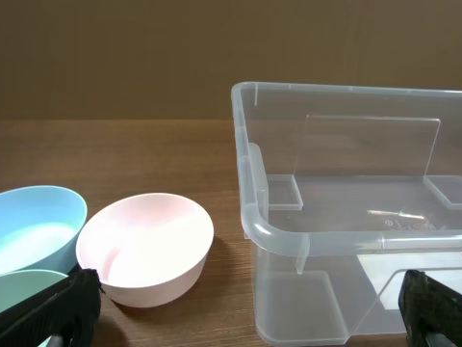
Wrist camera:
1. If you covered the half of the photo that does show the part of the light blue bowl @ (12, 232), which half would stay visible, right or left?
right
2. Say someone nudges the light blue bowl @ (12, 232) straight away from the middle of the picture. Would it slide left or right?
left
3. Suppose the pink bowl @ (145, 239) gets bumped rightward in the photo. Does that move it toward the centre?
yes
